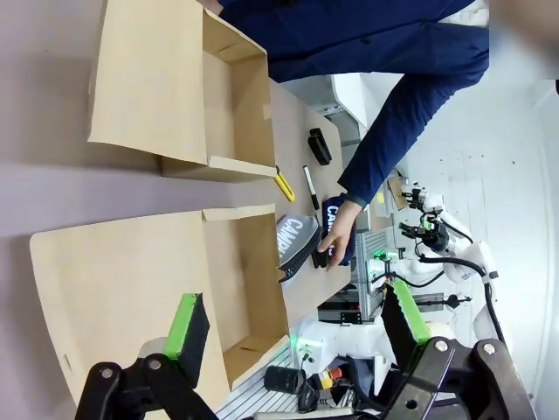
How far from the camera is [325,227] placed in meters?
0.95

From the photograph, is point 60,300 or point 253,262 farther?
point 253,262

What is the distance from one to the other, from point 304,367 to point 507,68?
3.08 meters

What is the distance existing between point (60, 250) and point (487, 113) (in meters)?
3.73

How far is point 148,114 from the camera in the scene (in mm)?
279

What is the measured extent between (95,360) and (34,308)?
0.294 ft

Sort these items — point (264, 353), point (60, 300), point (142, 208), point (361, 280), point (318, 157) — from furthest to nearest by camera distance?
point (361, 280)
point (318, 157)
point (264, 353)
point (142, 208)
point (60, 300)

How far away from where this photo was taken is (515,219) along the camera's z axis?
2.67 m

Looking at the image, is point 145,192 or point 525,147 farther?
point 525,147

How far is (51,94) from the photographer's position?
0.890ft

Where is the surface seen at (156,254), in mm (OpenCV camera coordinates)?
(-125, 40, 305)

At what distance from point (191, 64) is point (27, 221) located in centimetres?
26.5

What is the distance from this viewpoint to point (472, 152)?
2.92 meters

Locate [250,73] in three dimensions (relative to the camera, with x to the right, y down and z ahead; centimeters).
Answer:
(-5.5, -26.6, 55.6)

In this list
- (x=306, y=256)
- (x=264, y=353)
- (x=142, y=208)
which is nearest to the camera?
(x=142, y=208)

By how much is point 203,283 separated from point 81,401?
0.29m

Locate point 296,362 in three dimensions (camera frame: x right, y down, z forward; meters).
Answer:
(0.058, 0.501, 0.996)

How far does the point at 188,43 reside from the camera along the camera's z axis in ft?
1.14

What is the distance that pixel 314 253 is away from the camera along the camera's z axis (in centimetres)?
86.8

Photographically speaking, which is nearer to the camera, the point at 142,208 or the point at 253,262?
the point at 142,208

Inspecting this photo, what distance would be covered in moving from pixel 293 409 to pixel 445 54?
114.2cm

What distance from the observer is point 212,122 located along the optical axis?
0.52 metres

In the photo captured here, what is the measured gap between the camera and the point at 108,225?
0.27 meters
